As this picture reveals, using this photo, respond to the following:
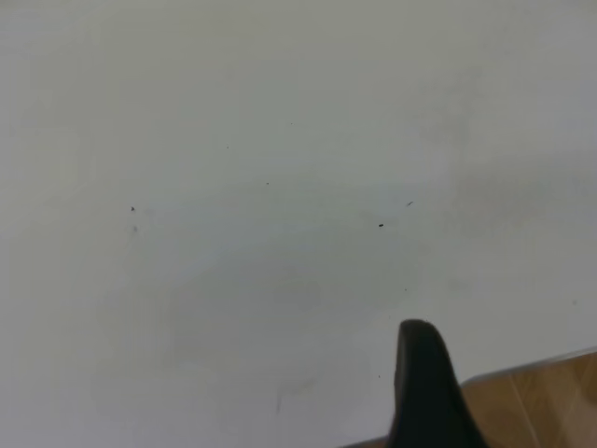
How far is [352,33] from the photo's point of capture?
56.0 cm

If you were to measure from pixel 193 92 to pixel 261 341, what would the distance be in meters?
0.249

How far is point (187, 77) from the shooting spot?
0.547 m

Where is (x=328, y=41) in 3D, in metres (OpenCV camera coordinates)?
(0.023, -0.184, 0.557)

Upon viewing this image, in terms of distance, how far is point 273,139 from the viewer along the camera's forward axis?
1.680ft

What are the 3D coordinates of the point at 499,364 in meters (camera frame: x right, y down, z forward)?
(0.141, 0.097, 0.416)

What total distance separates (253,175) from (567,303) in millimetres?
271

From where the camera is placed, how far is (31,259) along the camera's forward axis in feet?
1.554

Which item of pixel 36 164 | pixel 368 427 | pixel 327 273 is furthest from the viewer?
pixel 36 164

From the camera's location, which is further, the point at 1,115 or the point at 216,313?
the point at 1,115

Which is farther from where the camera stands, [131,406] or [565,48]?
[565,48]

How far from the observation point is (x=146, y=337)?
0.439 meters

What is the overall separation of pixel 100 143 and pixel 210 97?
0.353ft

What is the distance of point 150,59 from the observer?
0.558m

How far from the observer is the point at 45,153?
20.38 inches

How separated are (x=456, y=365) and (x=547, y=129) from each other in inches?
8.93

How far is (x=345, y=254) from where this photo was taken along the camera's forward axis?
460 mm

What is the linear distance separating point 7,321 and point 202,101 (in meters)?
0.250

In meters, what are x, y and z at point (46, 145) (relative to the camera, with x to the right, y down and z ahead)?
(-0.234, -0.078, 0.522)

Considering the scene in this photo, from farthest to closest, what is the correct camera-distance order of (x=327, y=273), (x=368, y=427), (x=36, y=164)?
(x=36, y=164), (x=327, y=273), (x=368, y=427)

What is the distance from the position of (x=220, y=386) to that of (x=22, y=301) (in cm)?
17.6

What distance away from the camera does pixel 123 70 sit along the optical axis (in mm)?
554

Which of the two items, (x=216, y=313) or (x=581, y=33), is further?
(x=581, y=33)
